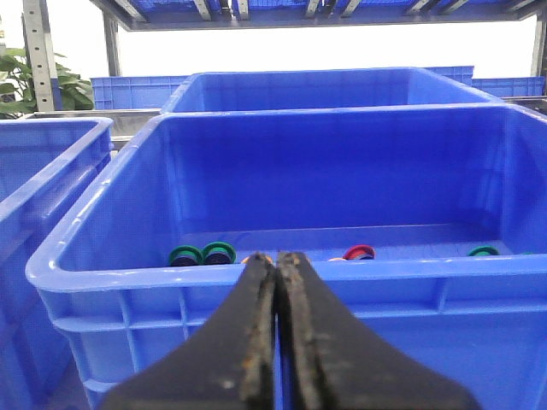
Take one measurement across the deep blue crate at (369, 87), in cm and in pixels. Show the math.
Actual size: about 43.1 cm
Edges: (174, 93), (465, 85)
Size in the image = sqrt((465 - 174)^2 + (93 - 85)^2) = 291 px
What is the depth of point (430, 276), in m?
0.206
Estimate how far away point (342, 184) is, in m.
0.527
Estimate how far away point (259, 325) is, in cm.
7.8
